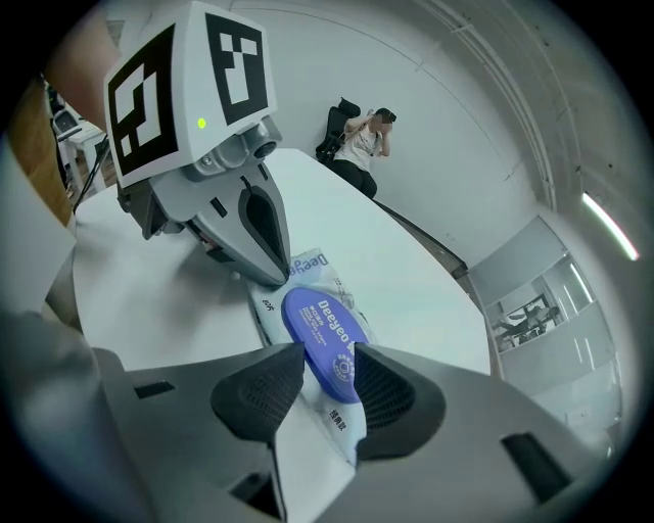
Q1. What distance separates the seated person at (363, 134) from the camera, in meters? No need to be exact. Use a full sentence.
A1. From the lens, the seated person at (363, 134) is about 1.3 metres away.

Q2. Estimate, in the real 3D scene, the distance from point (448, 207) to point (441, 149). Report lengths in meters. No need to be exact. Use a full sentence.
A2. distance from point (448, 207) to point (441, 149) is roughly 1.1 metres

Q3. Need the farther of point (362, 209) and point (448, 207) from the camera. Use a full sentence.
A3. Given point (362, 209) and point (448, 207), the farther one from the lens is point (448, 207).

Q4. Say how far point (362, 209) is from the seated person at (363, 134). Report lengths in meters. No need to be exact. Tell me briefly.
A4. Straight-line distance, point (362, 209) to the seated person at (363, 134): 1.5 metres.

Q5. how far away is point (346, 367) from the camera in this shot
Report lengths in meters. No need to be exact. Use a full sentence.
A5. The z-distance from the camera to point (346, 367) is 0.1 metres.

Q6. What's the range from the camera to point (377, 136), in meters? No need to be exact. Use a full sentence.
A6. Point (377, 136) sits 1.3 metres from the camera.

Q7. Along the viewing direction, how far away is point (301, 132), in meters? No need to be exact. Use a full sentence.
A7. Seen from the camera, point (301, 132) lies at a depth of 1.6 metres.

Q8. I need to know if point (441, 149) is closer than 4 metres to the camera.
A8. yes

